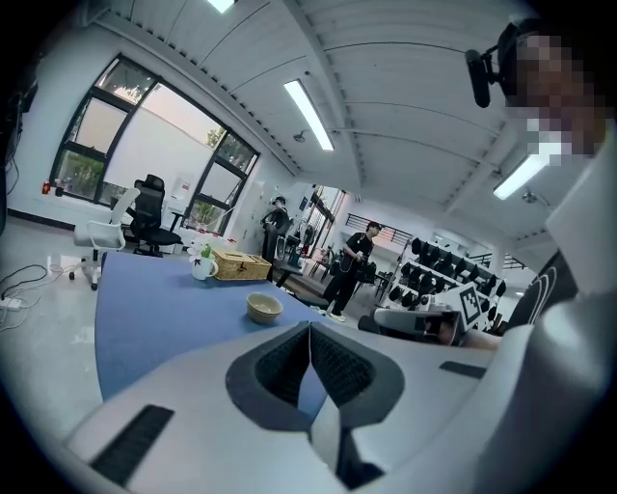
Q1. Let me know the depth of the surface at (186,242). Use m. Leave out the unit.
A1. 2.17

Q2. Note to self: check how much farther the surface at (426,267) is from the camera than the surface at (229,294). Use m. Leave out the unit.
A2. 1.46

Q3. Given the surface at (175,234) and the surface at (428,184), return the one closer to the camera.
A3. surface at (175,234)

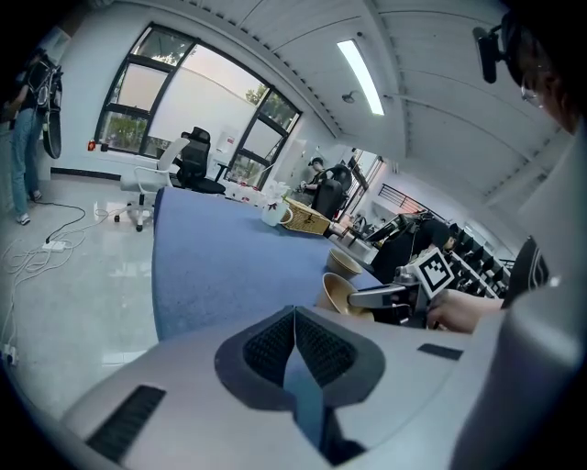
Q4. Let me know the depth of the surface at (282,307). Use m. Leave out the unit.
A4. 0.20

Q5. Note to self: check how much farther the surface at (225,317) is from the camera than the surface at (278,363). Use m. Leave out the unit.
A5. 0.07

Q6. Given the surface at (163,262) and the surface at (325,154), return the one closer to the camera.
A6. surface at (163,262)

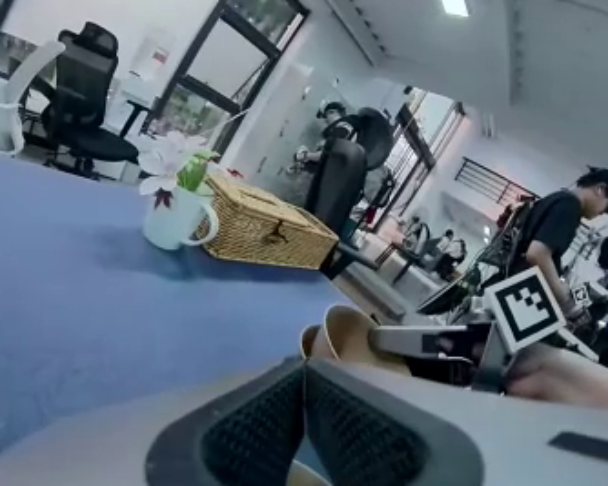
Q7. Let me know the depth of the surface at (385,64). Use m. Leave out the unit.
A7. 3.32

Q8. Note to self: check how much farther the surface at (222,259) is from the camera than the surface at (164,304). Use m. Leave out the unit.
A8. 0.16

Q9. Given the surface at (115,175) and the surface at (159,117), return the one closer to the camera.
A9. surface at (115,175)

